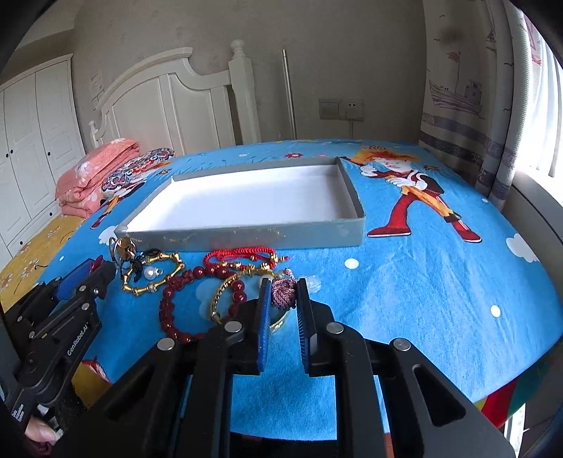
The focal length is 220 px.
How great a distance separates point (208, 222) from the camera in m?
0.26

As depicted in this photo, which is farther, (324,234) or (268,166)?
(268,166)

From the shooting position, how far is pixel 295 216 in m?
0.25

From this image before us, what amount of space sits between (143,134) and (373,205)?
1.36 m

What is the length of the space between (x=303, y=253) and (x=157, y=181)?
16.56 inches

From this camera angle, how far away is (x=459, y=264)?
160mm

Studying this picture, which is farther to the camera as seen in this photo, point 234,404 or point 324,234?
point 324,234

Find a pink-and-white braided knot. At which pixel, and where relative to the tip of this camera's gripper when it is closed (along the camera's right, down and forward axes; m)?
[283,295], offset (-0.001, -0.003, -0.016)

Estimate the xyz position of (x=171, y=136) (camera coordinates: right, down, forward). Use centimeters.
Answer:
(-60.9, -52.5, 98.7)

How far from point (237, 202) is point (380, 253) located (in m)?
0.20

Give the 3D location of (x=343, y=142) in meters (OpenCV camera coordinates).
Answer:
(0.154, -0.230, 0.508)

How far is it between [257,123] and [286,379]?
936 millimetres

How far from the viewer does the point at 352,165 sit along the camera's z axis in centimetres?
37.5

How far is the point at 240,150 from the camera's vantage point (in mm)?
534

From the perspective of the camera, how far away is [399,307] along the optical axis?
141 mm

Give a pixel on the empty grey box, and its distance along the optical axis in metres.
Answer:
(246, 234), 0.200 metres

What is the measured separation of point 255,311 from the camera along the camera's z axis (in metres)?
0.08

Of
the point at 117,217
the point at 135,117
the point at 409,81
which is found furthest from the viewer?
the point at 135,117

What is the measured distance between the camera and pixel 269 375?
0.12 meters
